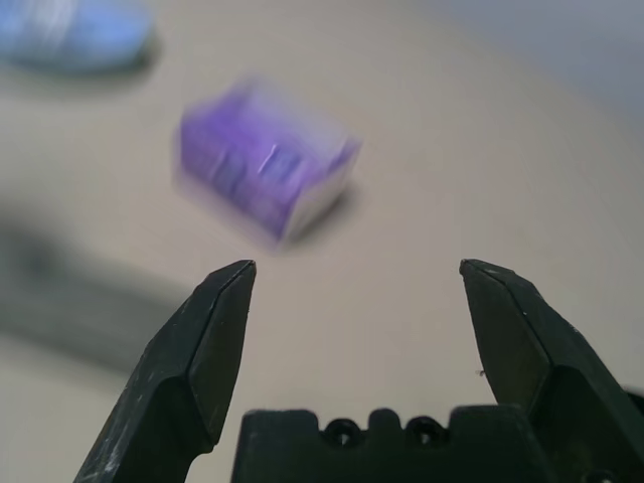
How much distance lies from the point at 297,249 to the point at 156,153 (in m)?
0.177

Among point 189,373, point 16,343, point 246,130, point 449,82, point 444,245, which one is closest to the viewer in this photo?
point 189,373

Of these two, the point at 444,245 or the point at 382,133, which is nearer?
the point at 444,245

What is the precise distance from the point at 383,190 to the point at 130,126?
0.935 ft

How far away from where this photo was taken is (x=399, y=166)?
1.651ft

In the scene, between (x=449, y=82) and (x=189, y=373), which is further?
(x=449, y=82)

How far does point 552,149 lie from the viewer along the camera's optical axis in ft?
2.205

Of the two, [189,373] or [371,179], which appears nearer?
[189,373]

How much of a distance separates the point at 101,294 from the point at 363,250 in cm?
22.5

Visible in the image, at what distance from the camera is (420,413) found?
28.1cm

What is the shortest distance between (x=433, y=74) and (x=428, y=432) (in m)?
0.818

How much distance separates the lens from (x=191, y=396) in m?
0.077

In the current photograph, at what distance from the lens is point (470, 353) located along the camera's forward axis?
1.078ft

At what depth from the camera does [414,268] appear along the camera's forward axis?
1.254 feet

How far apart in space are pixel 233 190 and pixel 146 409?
289 millimetres

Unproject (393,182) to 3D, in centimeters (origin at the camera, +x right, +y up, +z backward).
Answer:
(9.4, 7.2, -47.4)

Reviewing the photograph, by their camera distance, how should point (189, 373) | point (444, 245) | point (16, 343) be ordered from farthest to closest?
point (444, 245)
point (16, 343)
point (189, 373)

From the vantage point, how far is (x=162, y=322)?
0.274m

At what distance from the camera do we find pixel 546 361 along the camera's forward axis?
7.6cm

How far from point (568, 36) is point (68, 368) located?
1.066m

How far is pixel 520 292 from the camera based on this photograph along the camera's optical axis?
9.6 cm

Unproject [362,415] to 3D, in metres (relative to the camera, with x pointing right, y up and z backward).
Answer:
(0.032, -0.118, -0.269)

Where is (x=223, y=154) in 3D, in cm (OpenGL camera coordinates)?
(-7.7, 7.4, -33.3)
